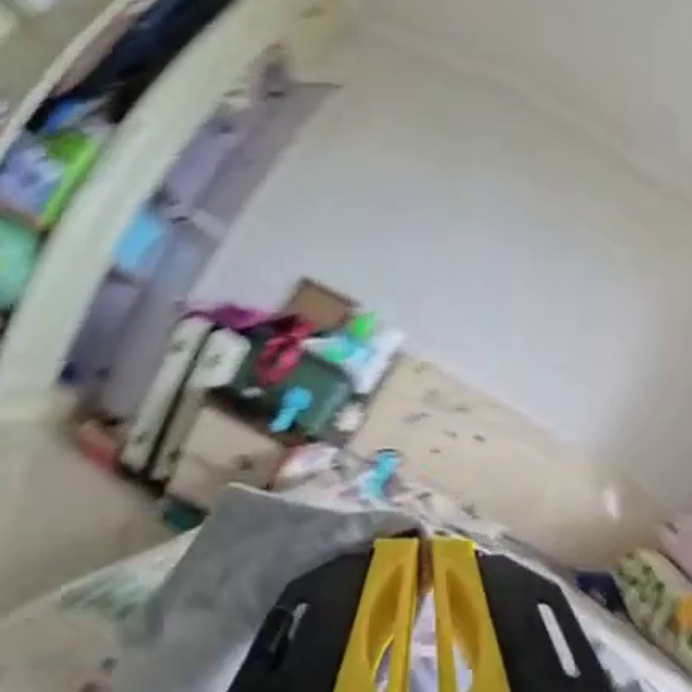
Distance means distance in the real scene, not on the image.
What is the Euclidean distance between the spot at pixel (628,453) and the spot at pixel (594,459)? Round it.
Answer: 0.2 meters
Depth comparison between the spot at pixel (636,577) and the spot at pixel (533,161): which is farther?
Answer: the spot at pixel (533,161)
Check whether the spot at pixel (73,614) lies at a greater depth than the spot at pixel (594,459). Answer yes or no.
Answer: no
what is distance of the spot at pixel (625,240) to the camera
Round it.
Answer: 2.5 meters
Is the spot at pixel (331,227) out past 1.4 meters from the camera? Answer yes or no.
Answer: yes
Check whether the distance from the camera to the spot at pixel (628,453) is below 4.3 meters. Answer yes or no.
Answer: yes
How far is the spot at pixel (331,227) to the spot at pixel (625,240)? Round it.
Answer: 1.8 meters
